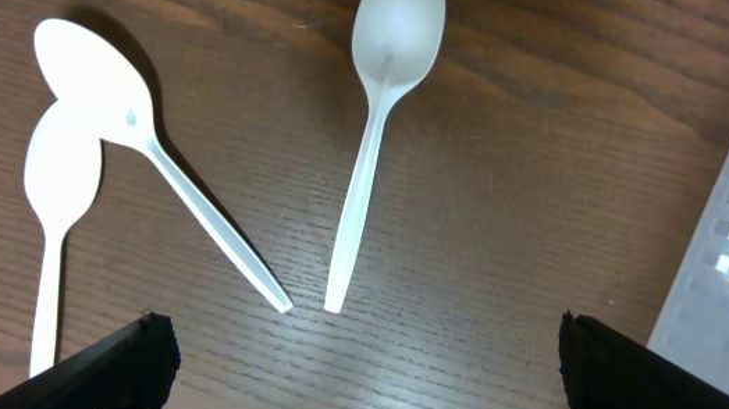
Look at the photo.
To line up with the white perforated plastic tray at (728, 333), the gripper should sidestep right.
Best lateral move for the gripper to clear the white spoon at (63, 159): right.
Sliding the white perforated plastic tray at (728, 333) over to the white spoon at (63, 159) would move it in the image in this vertical direction: up.
